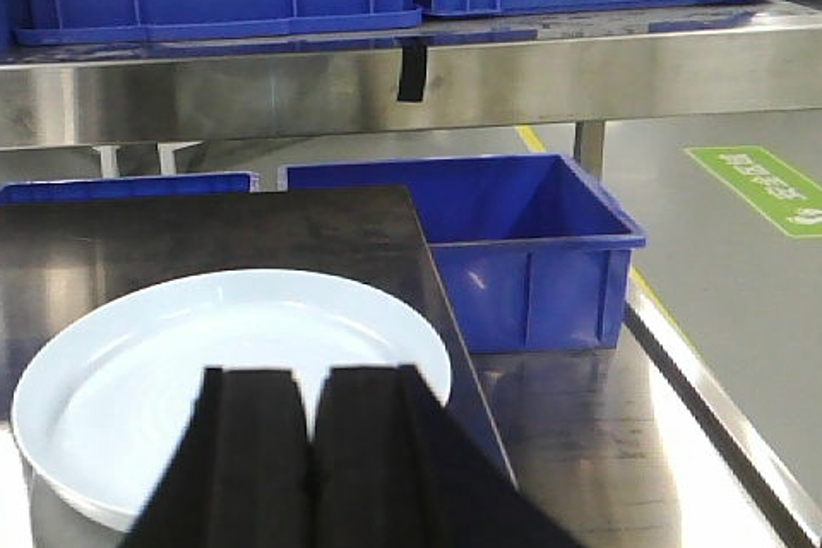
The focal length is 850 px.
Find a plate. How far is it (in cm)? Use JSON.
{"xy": [107, 394], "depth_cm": 38.8}
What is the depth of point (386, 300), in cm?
42.4
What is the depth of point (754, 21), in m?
0.618
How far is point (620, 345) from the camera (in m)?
1.203
